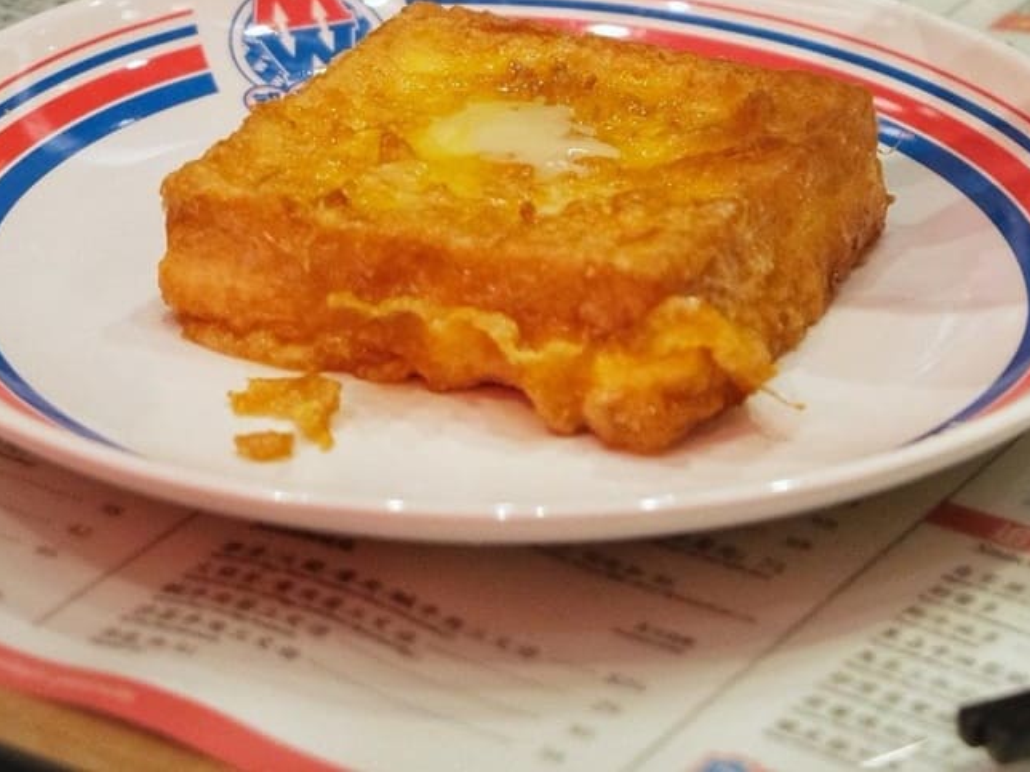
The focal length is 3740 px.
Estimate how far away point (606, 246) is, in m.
0.64
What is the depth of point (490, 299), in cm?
65.1
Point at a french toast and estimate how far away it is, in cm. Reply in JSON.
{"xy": [531, 221], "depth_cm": 65.9}
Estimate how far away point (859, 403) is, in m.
0.66
